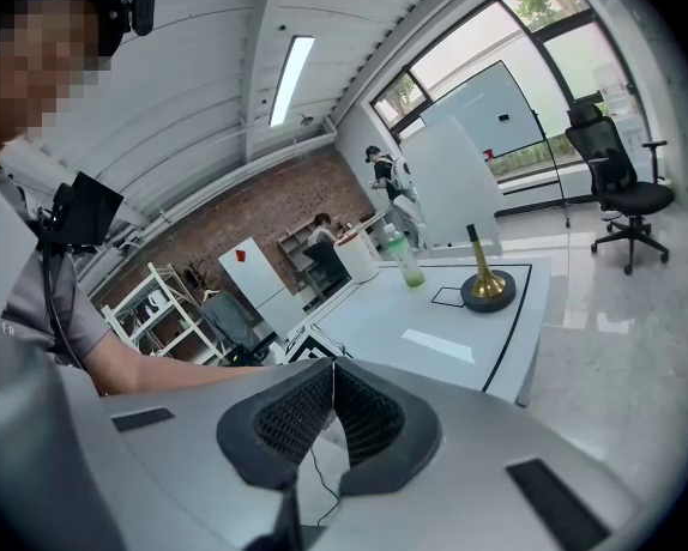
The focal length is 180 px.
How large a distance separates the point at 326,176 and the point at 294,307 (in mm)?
2612

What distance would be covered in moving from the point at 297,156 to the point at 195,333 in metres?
3.628

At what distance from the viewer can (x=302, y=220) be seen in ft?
10.365

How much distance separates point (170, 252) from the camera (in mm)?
2127

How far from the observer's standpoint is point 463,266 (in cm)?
51.5

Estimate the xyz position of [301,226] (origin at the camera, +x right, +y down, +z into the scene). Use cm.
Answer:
(-74.0, -84.9, 303.7)

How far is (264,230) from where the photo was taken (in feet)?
9.349

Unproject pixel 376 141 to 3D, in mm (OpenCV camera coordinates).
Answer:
(612, -2362, 2750)

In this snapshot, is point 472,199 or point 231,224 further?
point 231,224

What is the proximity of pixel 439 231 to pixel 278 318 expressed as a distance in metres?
2.466

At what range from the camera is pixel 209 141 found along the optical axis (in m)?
1.644

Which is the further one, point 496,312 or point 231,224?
point 231,224

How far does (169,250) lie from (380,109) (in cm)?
426.6

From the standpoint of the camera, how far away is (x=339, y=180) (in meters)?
3.484

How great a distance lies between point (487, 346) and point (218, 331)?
269.2cm

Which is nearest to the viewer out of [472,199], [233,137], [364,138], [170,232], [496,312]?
[472,199]

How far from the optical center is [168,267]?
2.034 m

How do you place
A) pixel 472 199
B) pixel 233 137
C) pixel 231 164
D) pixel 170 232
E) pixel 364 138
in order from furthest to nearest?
1. pixel 364 138
2. pixel 231 164
3. pixel 170 232
4. pixel 233 137
5. pixel 472 199

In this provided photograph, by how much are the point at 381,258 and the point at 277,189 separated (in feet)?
7.535

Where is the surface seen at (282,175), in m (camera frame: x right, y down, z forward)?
(-1.117, -1.837, 2.937)

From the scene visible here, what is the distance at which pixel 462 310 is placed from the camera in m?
0.385

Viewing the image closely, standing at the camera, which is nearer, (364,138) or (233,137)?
(233,137)

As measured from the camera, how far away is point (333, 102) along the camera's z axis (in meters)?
2.426
